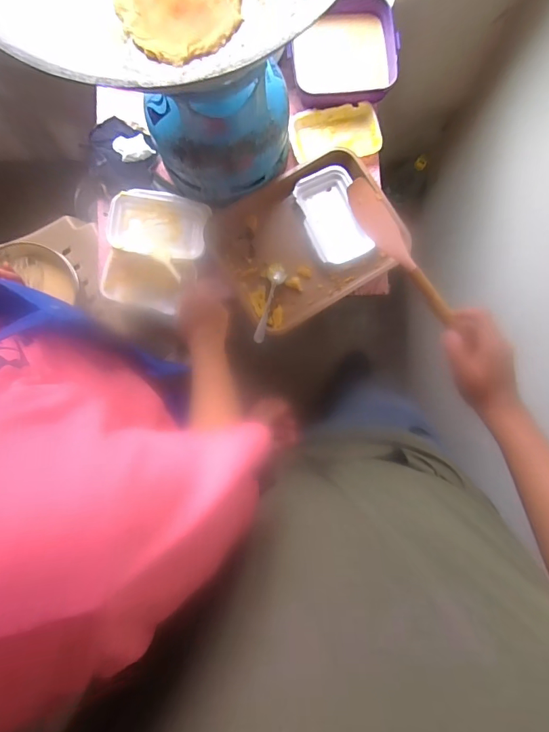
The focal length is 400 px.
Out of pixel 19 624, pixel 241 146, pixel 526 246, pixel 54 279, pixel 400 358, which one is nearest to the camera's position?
pixel 19 624

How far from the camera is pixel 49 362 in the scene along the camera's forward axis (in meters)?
0.267

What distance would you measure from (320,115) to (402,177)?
66.4cm

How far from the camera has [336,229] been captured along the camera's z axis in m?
0.860

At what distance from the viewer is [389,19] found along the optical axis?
939 mm

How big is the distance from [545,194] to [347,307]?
2.346 ft

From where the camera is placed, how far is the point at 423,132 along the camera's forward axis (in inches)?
52.38

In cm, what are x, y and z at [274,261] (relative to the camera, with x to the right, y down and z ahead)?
(0.1, -22.4, 85.0)

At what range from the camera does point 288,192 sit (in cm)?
85.6

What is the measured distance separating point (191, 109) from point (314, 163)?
30.7cm

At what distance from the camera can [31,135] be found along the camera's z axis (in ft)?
5.680

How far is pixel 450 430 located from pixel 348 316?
73.5 centimetres

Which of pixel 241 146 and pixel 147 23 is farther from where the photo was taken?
pixel 241 146

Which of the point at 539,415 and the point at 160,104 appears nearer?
the point at 160,104

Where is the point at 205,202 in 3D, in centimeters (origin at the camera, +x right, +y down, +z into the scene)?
(-14.3, -33.8, 82.6)

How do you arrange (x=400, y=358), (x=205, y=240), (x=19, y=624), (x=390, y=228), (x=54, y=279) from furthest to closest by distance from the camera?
(x=400, y=358), (x=54, y=279), (x=205, y=240), (x=390, y=228), (x=19, y=624)

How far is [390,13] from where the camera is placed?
3.073ft

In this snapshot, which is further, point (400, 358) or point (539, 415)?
point (400, 358)

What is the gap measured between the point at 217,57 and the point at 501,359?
0.518 metres

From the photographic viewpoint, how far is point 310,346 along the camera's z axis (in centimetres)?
151.9

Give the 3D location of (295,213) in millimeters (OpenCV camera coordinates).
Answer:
(44, -328, 856)

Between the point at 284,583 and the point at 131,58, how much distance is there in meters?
0.613

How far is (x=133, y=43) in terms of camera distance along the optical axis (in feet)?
1.683
